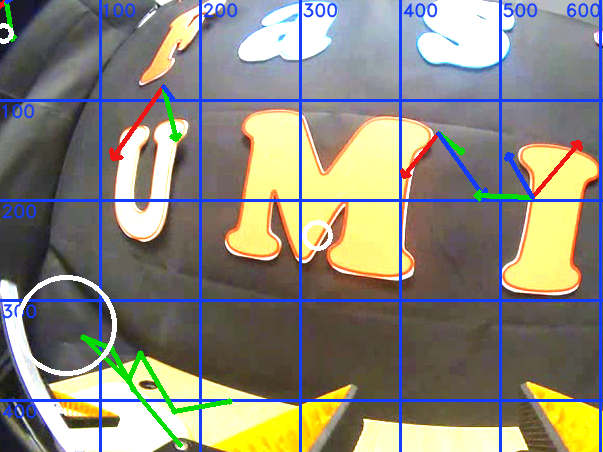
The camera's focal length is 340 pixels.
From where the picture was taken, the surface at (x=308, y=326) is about 60.9 centimetres away.
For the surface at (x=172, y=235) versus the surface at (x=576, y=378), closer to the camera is the surface at (x=576, y=378).
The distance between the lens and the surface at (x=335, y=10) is 63.4 centimetres.
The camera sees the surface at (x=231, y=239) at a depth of 65.4 centimetres.
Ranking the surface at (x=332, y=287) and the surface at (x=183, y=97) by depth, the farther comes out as the surface at (x=183, y=97).
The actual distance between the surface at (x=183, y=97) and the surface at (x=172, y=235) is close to 36.0 centimetres.
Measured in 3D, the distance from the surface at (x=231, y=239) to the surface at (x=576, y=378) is 76.3 centimetres.
